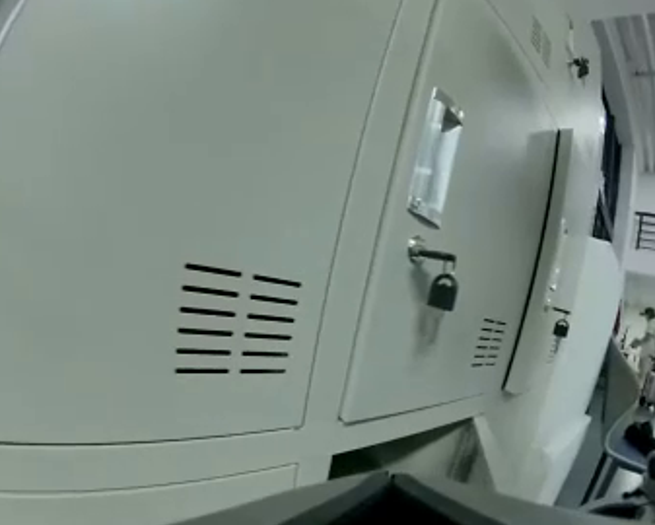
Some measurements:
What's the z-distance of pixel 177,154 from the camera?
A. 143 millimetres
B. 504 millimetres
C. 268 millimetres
A.

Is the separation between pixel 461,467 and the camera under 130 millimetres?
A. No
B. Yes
A.

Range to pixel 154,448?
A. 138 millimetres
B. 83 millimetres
A.

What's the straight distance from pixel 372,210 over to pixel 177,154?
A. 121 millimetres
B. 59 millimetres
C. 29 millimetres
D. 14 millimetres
A.

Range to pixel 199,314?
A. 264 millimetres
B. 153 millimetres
B.

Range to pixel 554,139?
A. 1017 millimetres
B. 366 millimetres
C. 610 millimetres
B.

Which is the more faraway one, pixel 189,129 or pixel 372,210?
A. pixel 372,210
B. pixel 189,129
A.

